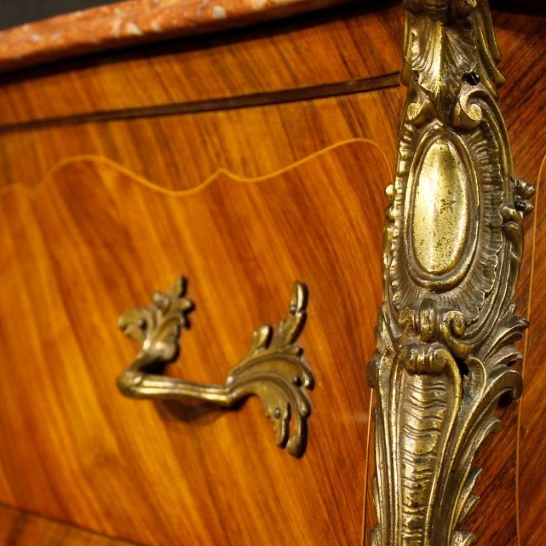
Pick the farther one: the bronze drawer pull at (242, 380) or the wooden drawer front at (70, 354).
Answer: the wooden drawer front
